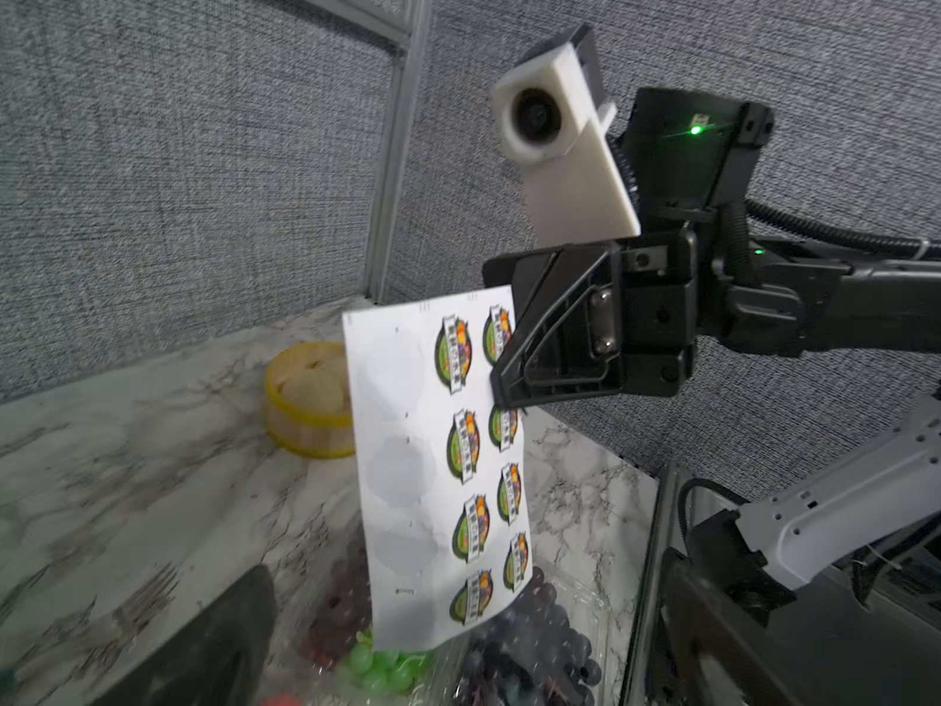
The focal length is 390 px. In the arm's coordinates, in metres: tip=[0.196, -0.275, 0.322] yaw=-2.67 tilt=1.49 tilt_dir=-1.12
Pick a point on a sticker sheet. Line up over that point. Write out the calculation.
Sticker sheet: at (439, 447)
Spot straight below the gripper: (427, 657)
Gap right in the picture: about -0.010 m (measured parallel to the ground, though from here the point appears right of the landing spot)
Gap up in the picture: about 0.030 m
Picture right, in the arm's axes = (cos(yaw), sin(yaw)) = (cos(-2.67), sin(-2.67)) = (-0.891, -0.454)
Picture up, in the arm's axes = (-sin(yaw), cos(yaw)) = (0.454, -0.891)
Move = gap right * picture right + gap up * picture up = -0.010 * (-0.891, -0.454) + 0.030 * (0.454, -0.891) = (0.023, -0.022) m
Goal = tip + move = (0.196, -0.275) + (0.023, -0.022) = (0.219, -0.297) m
Length of the move = sqrt(0.023^2 + (-0.022)^2) = 0.032 m
Lined up to begin with (within 0.02 m)? 0.032 >= 0.02, so no
